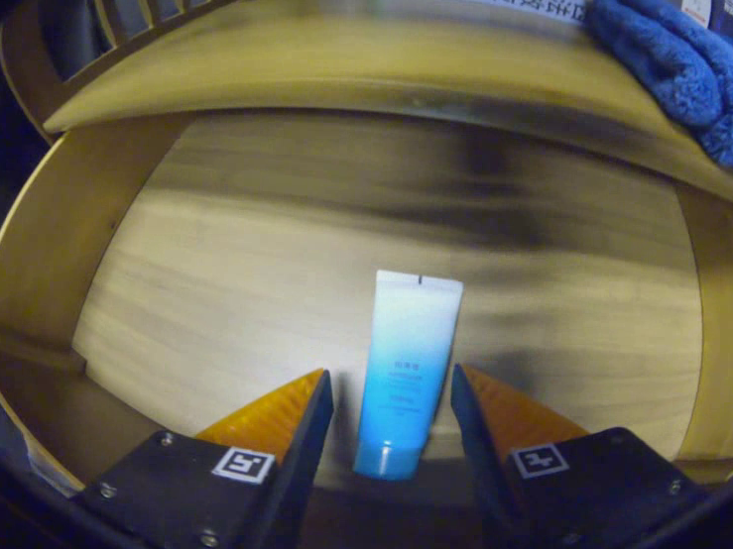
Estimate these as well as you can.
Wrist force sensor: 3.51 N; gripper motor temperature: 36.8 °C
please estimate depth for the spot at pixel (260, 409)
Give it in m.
0.11

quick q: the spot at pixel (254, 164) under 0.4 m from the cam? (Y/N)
Y

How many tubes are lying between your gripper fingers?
There is one tube.

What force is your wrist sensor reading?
My wrist force sensor is reading 3.51 N.

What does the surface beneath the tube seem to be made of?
It seems to be made of wood.

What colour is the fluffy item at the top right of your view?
The fluffy item is blue.

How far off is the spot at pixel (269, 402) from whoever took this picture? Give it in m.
0.12

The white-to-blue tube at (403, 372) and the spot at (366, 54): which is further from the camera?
white-to-blue tube

